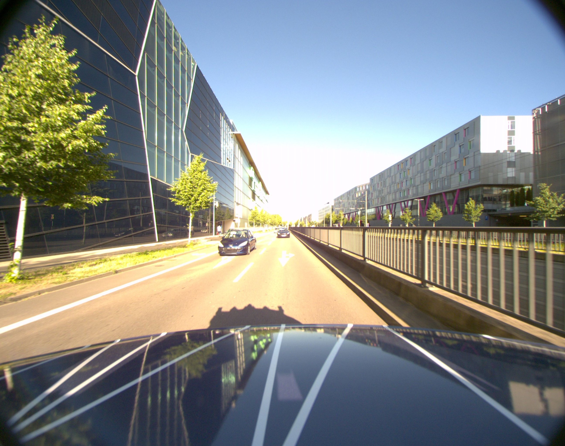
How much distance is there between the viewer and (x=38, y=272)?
723cm

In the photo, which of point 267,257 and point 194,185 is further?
point 194,185

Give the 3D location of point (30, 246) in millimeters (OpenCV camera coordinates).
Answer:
(-11670, 969, 9163)

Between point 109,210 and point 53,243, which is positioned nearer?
point 53,243

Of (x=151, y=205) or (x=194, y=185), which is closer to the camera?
(x=194, y=185)

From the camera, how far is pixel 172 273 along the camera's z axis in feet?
25.4

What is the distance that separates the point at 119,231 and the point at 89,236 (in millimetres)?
2256

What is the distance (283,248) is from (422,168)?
72343mm

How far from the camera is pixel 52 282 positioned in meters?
6.10

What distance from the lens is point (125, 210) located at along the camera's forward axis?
1459cm

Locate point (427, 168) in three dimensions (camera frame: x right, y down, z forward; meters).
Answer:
(46.60, -18.30, 64.11)

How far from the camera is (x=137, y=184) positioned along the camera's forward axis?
15678mm

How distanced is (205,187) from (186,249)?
16.1 feet

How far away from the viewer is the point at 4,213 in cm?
830

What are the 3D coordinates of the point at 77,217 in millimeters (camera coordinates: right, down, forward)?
(-11666, -431, 11250)

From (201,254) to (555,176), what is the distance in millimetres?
56021

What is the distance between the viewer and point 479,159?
47.1m

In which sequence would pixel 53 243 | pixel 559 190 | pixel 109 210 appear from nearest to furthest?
pixel 53 243 < pixel 109 210 < pixel 559 190

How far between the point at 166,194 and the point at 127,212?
520 centimetres

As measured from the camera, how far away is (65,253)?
1058 centimetres

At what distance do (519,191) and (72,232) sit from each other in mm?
69841

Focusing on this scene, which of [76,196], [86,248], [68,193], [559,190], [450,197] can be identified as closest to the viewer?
[68,193]

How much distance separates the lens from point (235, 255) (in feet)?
35.4
